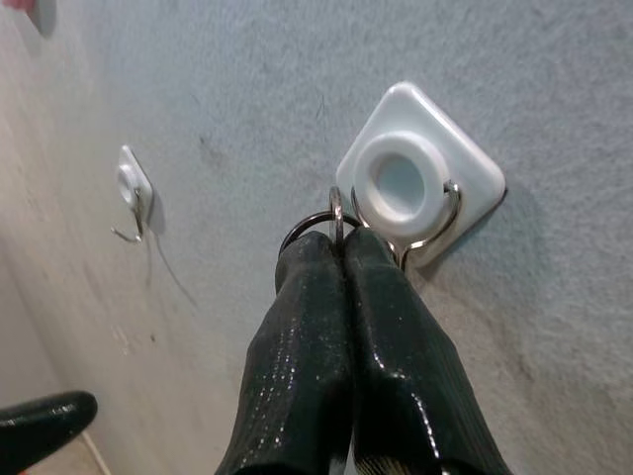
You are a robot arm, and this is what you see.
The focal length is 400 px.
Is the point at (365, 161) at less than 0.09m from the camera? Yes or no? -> no
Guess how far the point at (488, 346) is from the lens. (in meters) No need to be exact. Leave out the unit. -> 0.12
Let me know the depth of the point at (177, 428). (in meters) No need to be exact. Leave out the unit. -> 0.42
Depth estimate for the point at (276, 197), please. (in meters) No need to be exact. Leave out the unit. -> 0.17
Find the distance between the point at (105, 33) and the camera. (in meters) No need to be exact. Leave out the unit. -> 0.24
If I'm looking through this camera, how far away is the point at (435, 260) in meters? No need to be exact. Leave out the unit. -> 0.12
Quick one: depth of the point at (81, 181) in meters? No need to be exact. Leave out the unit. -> 0.38
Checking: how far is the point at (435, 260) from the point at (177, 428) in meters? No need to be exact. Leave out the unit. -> 0.40
